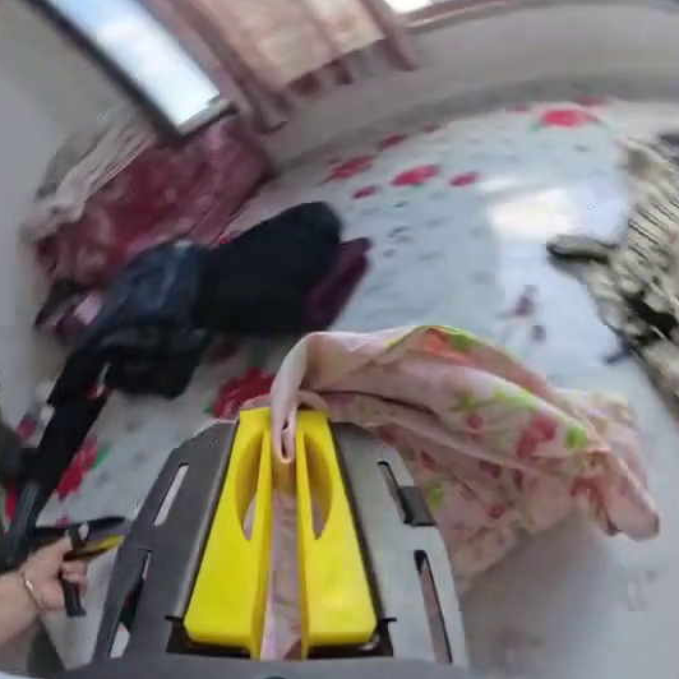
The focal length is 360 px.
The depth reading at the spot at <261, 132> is 147 centimeters.
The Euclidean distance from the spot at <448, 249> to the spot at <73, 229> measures 124 centimeters.
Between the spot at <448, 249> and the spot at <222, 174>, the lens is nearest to the spot at <448, 249>.
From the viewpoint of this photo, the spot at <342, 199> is 105 centimeters away.
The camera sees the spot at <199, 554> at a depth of 6 centimeters.
